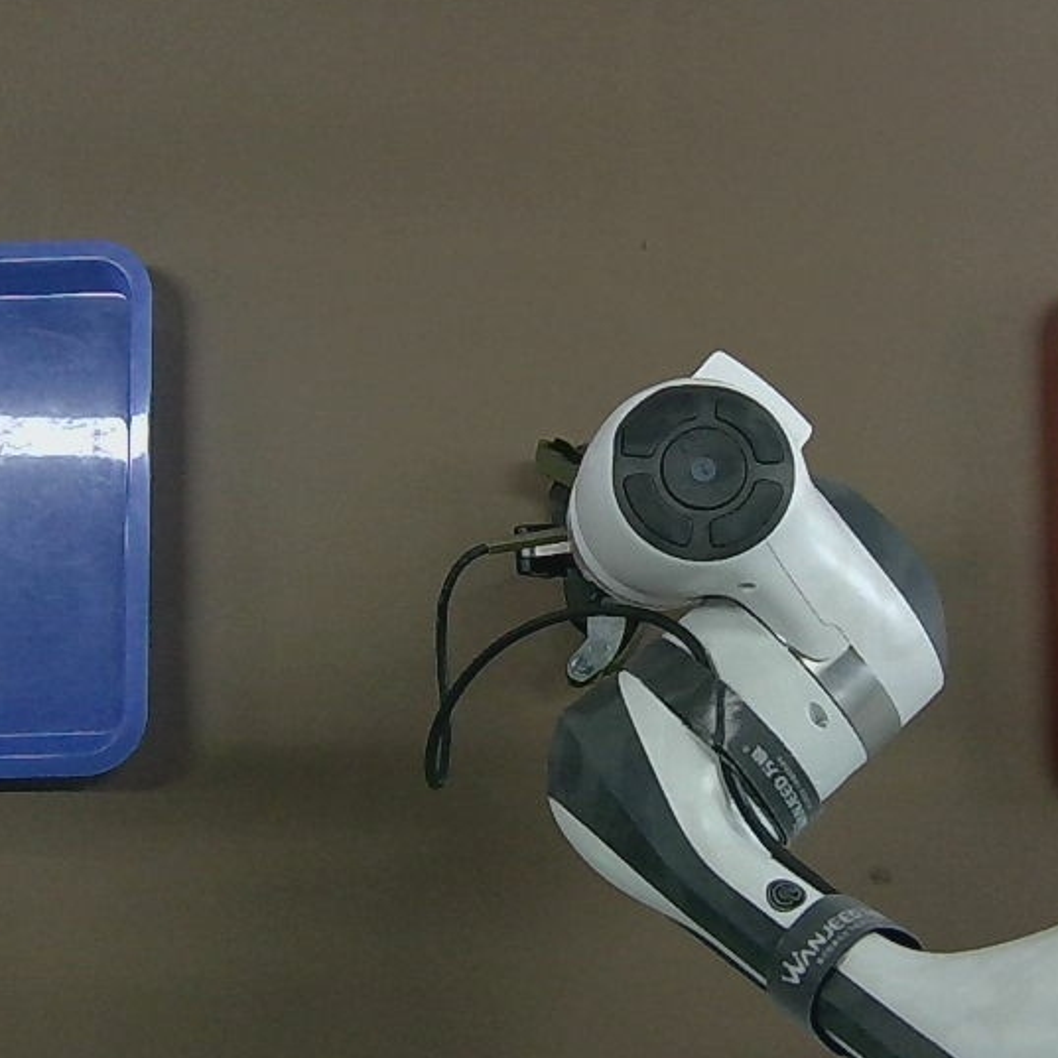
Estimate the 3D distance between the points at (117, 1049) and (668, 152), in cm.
65.9
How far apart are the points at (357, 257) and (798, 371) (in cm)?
29.7
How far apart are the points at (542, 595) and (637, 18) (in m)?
0.389
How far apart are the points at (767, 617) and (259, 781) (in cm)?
44.6
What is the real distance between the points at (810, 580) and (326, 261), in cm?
49.4
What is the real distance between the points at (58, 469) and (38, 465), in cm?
1.4
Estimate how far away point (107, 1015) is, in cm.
81.7
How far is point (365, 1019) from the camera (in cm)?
82.1
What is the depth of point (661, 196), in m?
0.886
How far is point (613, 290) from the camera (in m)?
0.879
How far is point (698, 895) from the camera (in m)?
0.494
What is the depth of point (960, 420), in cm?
87.4
